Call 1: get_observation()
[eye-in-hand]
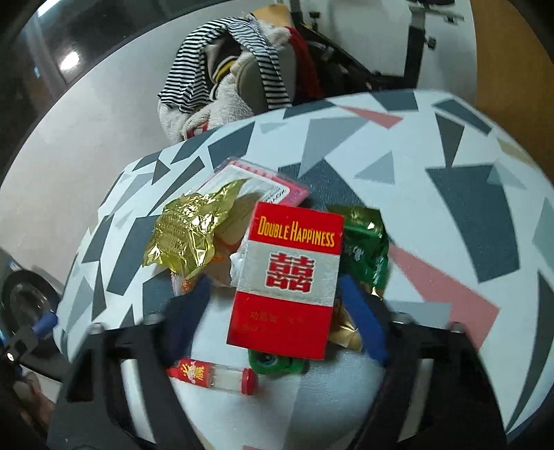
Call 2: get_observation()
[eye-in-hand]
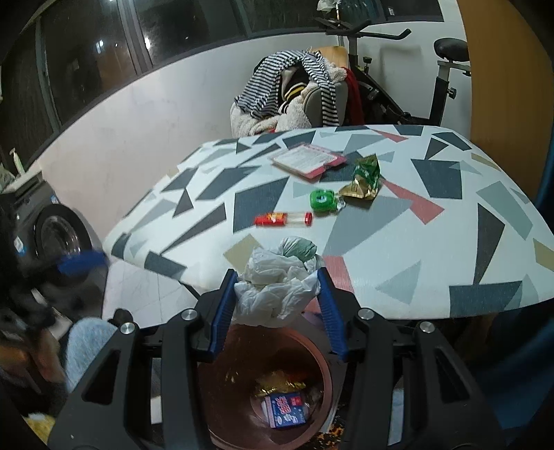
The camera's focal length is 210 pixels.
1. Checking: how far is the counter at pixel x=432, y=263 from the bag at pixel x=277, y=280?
18.7 centimetres.
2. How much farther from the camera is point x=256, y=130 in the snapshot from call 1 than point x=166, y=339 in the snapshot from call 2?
31.7 centimetres.
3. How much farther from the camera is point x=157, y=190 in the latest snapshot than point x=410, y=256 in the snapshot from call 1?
42.7 centimetres.
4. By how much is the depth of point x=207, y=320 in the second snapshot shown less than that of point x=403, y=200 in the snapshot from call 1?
10.5 centimetres.
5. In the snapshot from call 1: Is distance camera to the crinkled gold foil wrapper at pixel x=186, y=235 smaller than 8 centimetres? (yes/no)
No.
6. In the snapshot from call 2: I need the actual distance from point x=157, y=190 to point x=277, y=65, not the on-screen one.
77.7 centimetres.
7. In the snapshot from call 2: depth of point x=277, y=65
81.1 centimetres.
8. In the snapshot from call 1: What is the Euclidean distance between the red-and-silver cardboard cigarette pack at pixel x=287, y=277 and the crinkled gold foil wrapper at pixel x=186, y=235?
11.4 centimetres.
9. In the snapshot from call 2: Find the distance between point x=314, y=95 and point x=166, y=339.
86.9 centimetres.
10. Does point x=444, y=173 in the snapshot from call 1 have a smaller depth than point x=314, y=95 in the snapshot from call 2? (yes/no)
Yes.
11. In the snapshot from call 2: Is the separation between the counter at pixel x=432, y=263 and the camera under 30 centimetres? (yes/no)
Yes.
